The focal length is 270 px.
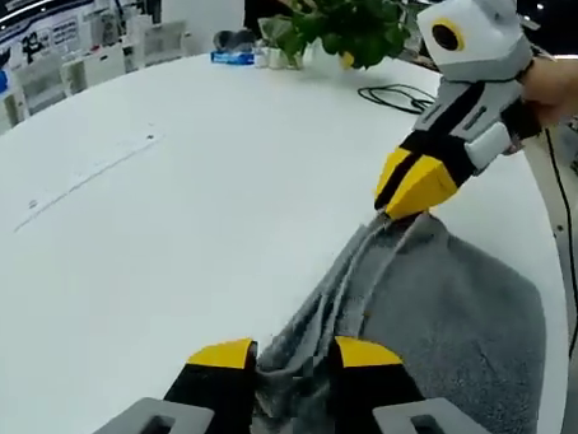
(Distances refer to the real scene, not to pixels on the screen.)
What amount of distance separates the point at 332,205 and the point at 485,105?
16.9cm

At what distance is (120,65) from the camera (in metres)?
1.786

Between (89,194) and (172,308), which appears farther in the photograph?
(89,194)

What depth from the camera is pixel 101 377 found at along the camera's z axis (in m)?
0.120

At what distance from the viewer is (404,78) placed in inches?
34.88

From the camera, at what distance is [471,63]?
5.35 inches

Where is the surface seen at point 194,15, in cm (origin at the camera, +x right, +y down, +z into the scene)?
(-112.6, -228.7, 231.6)

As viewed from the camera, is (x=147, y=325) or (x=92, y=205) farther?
(x=92, y=205)

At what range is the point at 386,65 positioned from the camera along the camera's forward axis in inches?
43.11

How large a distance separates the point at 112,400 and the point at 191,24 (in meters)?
3.418

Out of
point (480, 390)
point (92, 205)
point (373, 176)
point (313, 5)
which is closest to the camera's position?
point (480, 390)

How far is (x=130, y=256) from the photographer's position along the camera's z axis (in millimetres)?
196

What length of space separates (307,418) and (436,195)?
0.149 meters

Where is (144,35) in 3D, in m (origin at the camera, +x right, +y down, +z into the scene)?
(-1.369, -1.672, 1.811)

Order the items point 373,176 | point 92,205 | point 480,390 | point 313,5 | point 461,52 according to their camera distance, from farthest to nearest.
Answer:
point 313,5, point 373,176, point 92,205, point 461,52, point 480,390

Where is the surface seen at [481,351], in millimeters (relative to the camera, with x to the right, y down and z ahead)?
(113, 81, 115)

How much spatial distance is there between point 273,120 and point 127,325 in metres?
0.356

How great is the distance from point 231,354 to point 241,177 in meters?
0.219

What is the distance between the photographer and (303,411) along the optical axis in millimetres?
102

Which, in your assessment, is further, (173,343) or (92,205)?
(92,205)

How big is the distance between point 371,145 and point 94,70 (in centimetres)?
249.3

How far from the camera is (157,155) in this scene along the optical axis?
0.314m

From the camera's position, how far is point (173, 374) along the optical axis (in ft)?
0.439
